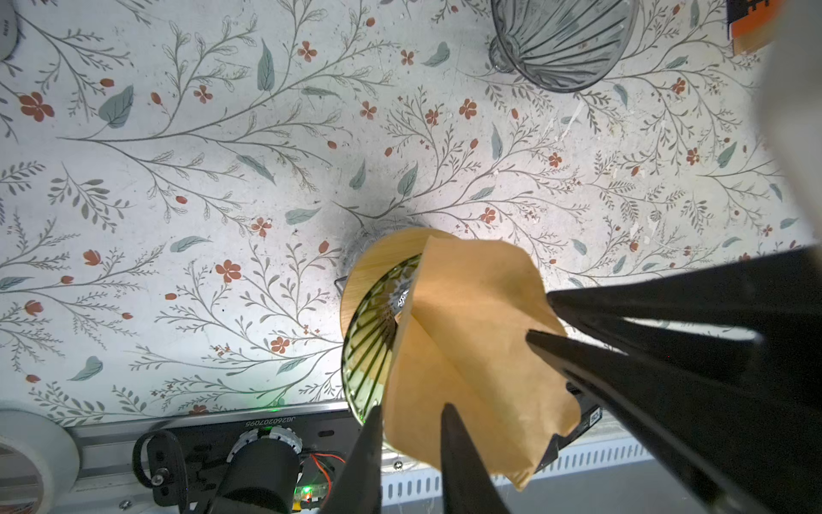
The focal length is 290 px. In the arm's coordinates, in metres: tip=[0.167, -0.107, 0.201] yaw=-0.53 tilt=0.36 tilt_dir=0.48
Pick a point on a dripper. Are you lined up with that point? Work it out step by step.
Dripper: at (369, 339)
Going straight down, the gripper lands at: (399, 390)
Error right in the image ≈ -0.008 m
Error up in the image ≈ 0.004 m
Image right, in the arm's axes = (cos(yaw), sin(yaw)) = (cos(-0.53), sin(-0.53)) = (0.863, -0.506)
Image up, in the arm's axes = (-sin(yaw), cos(yaw)) = (0.506, 0.863)
Move = error right * image right + error up * image up = -0.008 * (0.863, -0.506) + 0.004 * (0.506, 0.863) = (-0.005, 0.008) m
New position = tip + move = (0.167, -0.107) + (-0.005, 0.008) = (0.162, -0.099) m
Length of the move = sqrt((-0.005)^2 + 0.008^2) = 0.009 m
Lined up (within 0.02 m)? 0.009 < 0.02, so yes
